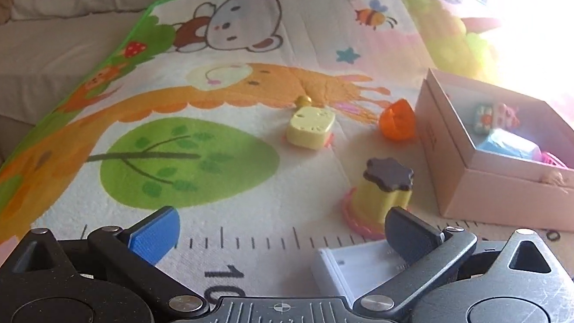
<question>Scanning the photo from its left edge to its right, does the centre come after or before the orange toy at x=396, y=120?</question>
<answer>before</answer>
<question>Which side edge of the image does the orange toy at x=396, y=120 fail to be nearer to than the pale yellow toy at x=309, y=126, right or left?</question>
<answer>left</answer>
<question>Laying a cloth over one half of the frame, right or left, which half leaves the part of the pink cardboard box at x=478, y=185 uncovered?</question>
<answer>left</answer>
